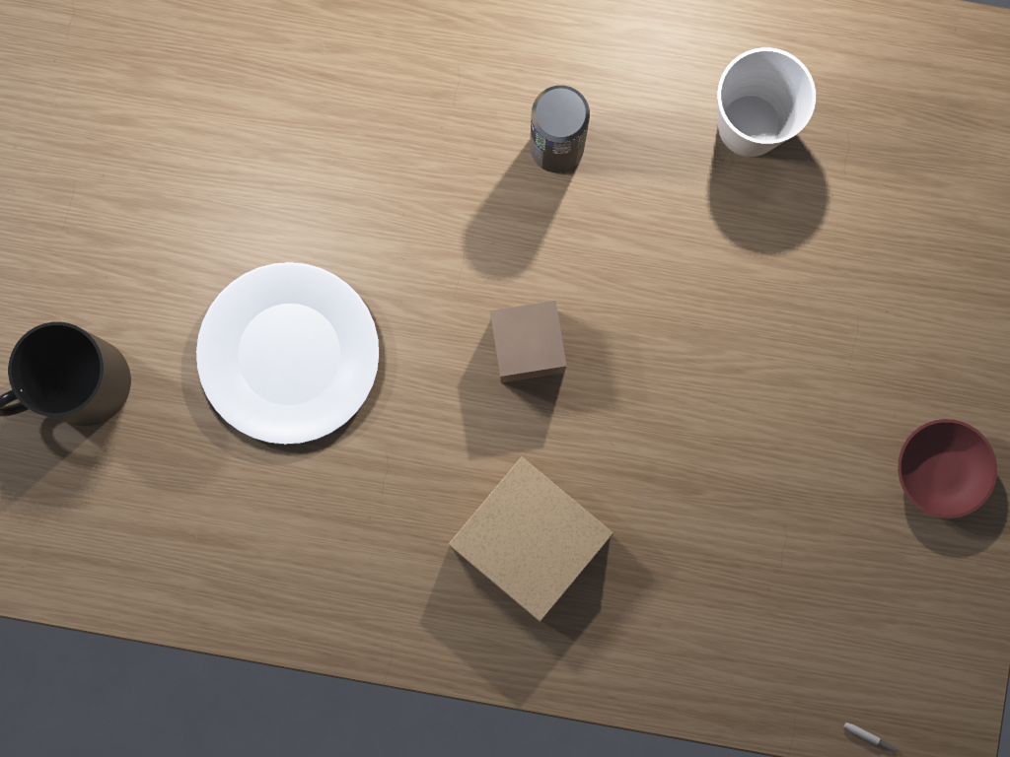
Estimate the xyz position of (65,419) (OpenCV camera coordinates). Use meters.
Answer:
(-0.403, 0.038, 1.592)

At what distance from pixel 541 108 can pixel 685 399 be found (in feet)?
1.042

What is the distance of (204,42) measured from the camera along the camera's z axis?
1.710m

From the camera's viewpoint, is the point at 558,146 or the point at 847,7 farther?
the point at 847,7

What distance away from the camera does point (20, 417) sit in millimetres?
1674

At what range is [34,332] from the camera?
1572 mm

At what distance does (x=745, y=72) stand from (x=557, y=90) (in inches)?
7.61

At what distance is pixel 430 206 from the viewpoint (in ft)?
5.554

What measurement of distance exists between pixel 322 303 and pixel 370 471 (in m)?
0.169

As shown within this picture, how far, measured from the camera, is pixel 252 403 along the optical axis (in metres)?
1.665

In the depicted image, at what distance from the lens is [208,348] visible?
1.666 m

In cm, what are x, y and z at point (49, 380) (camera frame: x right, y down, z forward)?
(-43.9, 0.2, 167.3)

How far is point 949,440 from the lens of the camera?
1661mm

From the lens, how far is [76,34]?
1712 millimetres

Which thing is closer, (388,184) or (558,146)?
(558,146)

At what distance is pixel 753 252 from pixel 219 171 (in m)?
0.527
